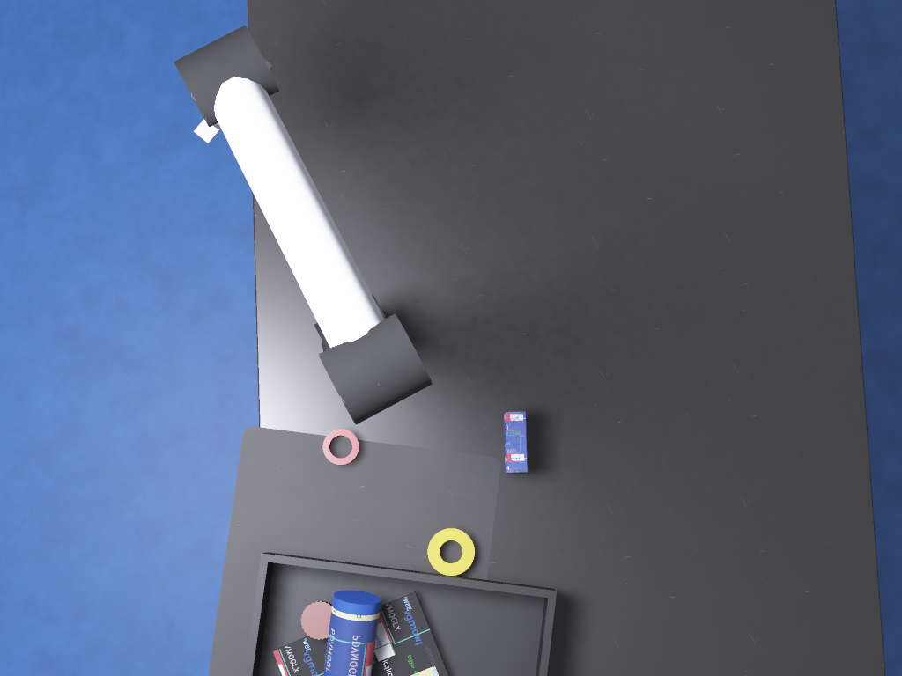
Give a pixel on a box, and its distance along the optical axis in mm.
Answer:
(515, 443), 2122 mm

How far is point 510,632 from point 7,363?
1.36 m

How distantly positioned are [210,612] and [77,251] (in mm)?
755

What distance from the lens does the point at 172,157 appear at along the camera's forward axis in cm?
310.4

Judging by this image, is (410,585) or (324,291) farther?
(410,585)

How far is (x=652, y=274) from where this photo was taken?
87.34 inches

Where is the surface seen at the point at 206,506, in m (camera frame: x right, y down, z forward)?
(-0.473, 0.326, 3.024)

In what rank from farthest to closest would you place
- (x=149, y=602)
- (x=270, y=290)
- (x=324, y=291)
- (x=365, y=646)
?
(x=149, y=602), (x=270, y=290), (x=365, y=646), (x=324, y=291)

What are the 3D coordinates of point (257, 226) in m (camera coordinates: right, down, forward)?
(-0.276, -0.159, 2.228)

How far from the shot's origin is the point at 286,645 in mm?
2139

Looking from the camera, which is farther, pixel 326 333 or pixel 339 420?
pixel 339 420

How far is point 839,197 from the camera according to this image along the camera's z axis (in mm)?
2230

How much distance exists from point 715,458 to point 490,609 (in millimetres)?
379

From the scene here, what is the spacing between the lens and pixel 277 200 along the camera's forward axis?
65.40 inches

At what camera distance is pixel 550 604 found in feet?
6.86

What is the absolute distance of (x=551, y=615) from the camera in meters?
2.09

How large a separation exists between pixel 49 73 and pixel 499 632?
1602 mm

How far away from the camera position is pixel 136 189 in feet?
10.16
